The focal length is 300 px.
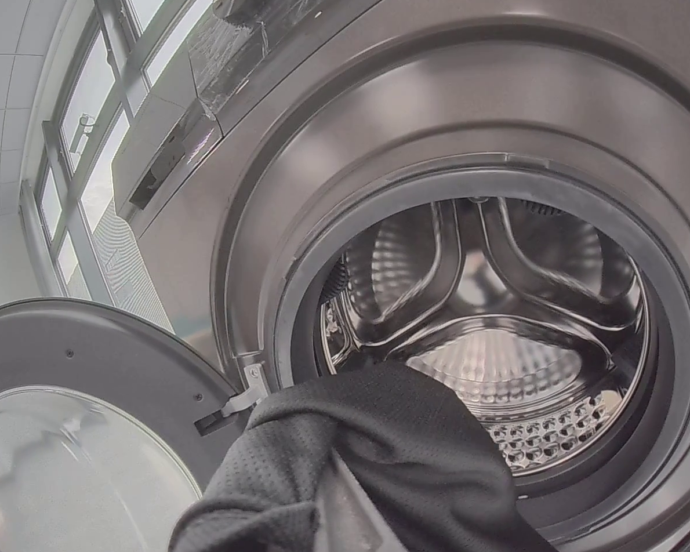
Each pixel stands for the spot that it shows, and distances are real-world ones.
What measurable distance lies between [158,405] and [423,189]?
27.7 centimetres

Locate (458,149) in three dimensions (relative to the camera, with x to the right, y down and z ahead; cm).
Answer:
(6.4, -6.9, 15.7)

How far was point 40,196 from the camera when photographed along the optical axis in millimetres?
2182

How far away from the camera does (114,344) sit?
8.55 inches

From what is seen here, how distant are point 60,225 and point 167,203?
10.082 feet

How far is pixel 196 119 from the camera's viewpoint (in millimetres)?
211

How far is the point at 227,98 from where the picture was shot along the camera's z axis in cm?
19.4

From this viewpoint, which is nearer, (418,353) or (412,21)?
(412,21)

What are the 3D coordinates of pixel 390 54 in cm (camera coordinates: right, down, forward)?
(3.0, -12.4, 14.9)

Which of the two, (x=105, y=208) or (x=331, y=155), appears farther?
(x=105, y=208)

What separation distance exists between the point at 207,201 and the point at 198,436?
0.218 meters

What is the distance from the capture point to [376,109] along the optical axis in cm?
16.7

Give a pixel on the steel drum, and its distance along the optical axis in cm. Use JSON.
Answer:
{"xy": [499, 323], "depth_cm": 43.9}

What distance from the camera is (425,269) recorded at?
0.471 metres

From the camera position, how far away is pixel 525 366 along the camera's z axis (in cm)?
44.0

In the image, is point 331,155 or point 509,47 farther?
point 331,155

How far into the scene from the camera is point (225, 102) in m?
0.196

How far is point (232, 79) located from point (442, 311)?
42.1 cm

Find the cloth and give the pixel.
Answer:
[429, 461]
